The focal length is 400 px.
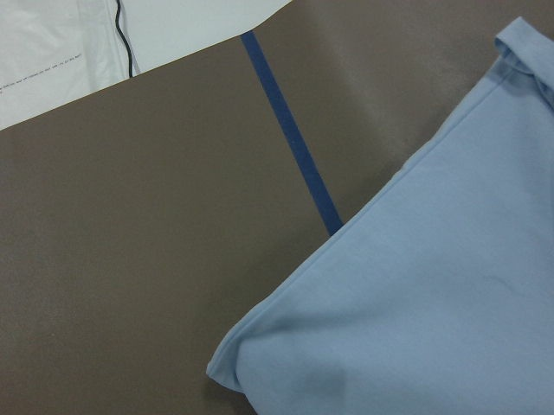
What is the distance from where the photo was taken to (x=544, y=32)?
271 mm

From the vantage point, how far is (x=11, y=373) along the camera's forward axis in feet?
0.794

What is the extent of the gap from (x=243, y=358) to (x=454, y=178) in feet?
0.535

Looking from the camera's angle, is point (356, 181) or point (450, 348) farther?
point (356, 181)

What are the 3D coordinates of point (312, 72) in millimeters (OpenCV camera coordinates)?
(25, -98, 287)

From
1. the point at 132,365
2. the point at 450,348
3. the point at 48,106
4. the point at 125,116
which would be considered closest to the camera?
the point at 450,348

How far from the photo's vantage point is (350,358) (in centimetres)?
21.7

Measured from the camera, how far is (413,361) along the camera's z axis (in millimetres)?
212

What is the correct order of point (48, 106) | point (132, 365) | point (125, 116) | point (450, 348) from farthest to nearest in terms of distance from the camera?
point (48, 106) → point (125, 116) → point (132, 365) → point (450, 348)

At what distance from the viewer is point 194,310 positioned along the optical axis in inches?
9.43

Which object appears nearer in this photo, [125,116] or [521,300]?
[521,300]

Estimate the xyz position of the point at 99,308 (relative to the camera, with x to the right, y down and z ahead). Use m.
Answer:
(-0.110, 0.061, 0.249)

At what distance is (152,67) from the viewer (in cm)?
44.9

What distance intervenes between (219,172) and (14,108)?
0.335 m

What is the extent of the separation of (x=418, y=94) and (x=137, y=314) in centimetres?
22.9

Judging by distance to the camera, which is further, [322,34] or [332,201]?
[322,34]

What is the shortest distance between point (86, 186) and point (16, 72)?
305mm

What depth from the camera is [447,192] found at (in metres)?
0.241

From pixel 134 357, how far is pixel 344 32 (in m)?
0.261

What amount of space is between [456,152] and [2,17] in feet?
1.892

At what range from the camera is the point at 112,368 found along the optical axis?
0.770 ft

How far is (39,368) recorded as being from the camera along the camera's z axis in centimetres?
24.1

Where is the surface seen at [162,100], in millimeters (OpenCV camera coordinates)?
(-85, -81, 298)
